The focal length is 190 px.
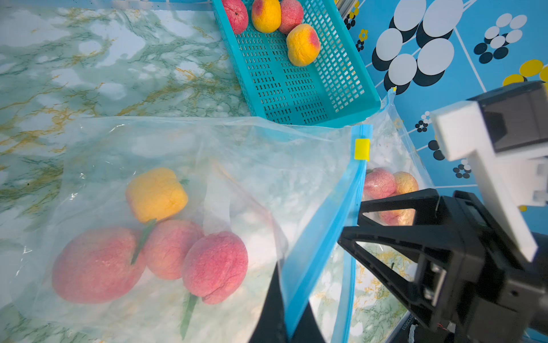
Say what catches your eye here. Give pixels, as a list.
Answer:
- clear zip-top bag (266, 166)

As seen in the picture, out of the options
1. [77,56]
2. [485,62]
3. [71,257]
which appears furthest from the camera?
[485,62]

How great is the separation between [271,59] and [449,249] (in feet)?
1.415

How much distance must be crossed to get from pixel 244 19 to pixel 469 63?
51.2 cm

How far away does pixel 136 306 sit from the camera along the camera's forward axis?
0.240 m

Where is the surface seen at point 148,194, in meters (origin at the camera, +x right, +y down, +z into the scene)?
(-0.169, 0.039, 0.241)

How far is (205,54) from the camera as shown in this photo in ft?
1.240

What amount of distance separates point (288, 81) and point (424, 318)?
416 millimetres

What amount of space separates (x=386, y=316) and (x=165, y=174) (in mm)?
465

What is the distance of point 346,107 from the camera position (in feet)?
1.401

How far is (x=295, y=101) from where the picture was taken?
0.428 m

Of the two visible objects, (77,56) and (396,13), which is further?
(396,13)

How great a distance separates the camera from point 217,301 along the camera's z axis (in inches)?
8.72

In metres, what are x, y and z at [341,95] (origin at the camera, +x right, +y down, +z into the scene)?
(0.132, -0.138, 0.433)

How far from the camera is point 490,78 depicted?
16.48 inches

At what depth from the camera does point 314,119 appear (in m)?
0.441

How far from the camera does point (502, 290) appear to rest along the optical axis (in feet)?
0.324

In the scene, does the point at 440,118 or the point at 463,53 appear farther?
the point at 463,53
